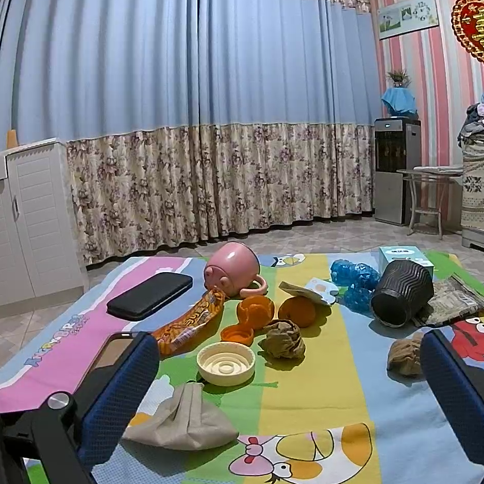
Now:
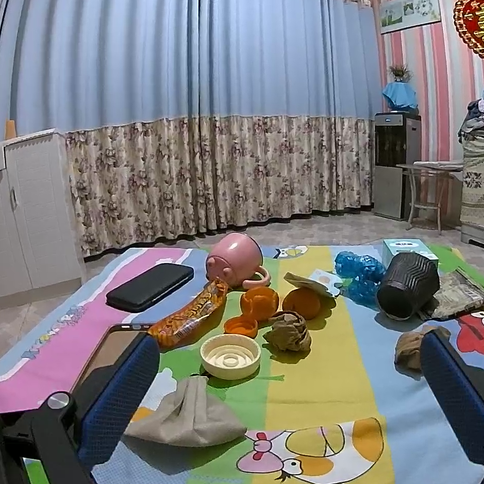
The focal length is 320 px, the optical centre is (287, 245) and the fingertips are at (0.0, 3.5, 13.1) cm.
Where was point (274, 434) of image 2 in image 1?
[266, 438]
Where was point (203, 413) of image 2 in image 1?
[197, 418]
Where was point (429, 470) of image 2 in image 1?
[418, 474]
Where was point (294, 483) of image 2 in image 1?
out of view
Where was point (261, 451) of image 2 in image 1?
[252, 454]
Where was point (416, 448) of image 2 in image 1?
[405, 452]
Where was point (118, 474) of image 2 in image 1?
[116, 475]
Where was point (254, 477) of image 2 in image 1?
[245, 480]
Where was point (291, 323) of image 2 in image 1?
[285, 331]
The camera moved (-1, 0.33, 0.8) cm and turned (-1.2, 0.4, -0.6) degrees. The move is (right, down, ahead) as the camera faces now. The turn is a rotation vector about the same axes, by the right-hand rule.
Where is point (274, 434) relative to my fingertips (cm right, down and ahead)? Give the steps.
Same point in image 1: (266, 438)
Lens distortion: too large to triangulate
Estimated depth ~ 20.4 cm
Right of the camera ~ -0.9 cm
Down from the camera ~ 13.8 cm
Offset = (right, down, depth) - fingertips = (-0.9, 13.8, 20.4) - (0.0, 3.5, 13.1) = (-0.9, 10.3, 7.3) cm
Would the fingertips close on that exact spot? no
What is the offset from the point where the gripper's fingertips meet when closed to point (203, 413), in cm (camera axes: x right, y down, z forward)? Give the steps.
Same point in image 1: (197, 418)
Lens distortion: too large to triangulate
Estimated depth ~ 20.8 cm
Right of the camera ~ -6.2 cm
Down from the camera ~ 12.5 cm
Offset = (right, down, depth) - fingertips = (-6.2, 12.5, 20.8) - (0.0, 3.5, 13.1) = (-6.2, 9.0, 7.7) cm
Would the fingertips close on that exact spot? no
